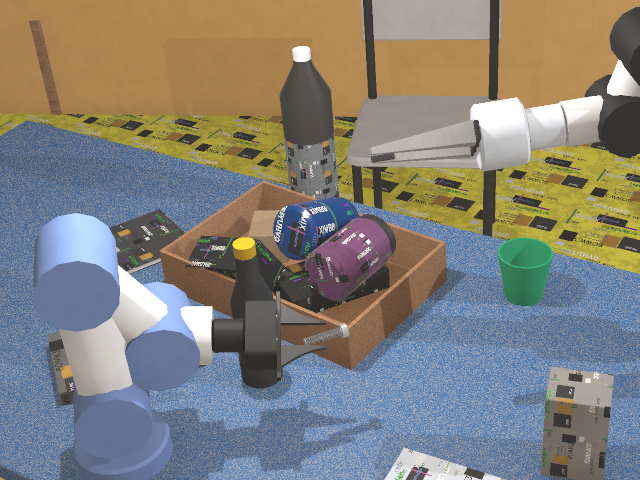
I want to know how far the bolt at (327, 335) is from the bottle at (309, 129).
0.5 m
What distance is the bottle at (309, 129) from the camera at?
1.7 m
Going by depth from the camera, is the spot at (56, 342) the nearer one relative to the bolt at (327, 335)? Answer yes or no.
no
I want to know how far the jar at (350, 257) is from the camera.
1.5 m
